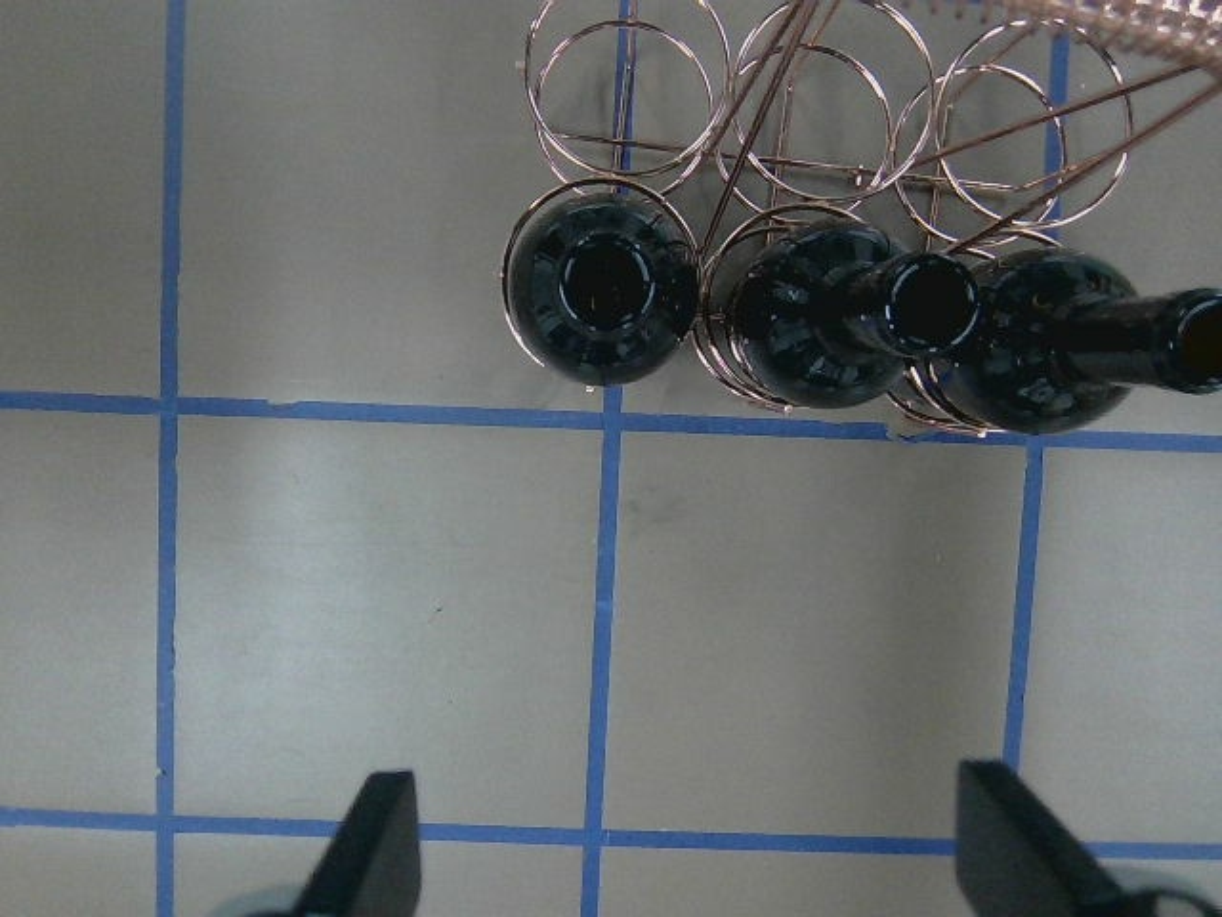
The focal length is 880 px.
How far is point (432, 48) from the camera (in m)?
0.47
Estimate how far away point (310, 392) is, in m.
0.49
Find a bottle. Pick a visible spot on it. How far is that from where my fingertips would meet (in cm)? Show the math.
Where the fingertips would meet: at (682, 784), depth ≈ 16.0 cm
Bottle: at (1066, 335), depth ≈ 29.6 cm
Forward = object depth - fingertip depth = 29.6 - 16.0 = 13.6 cm
Right of the fingertips ≈ 13.8 cm
Down from the fingertips ≈ -9.9 cm
Total distance = √(forward² + right² + down²) = √(13.6² + 13.8² + (-9.9)²) = 21.8 cm
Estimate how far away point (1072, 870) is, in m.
0.11
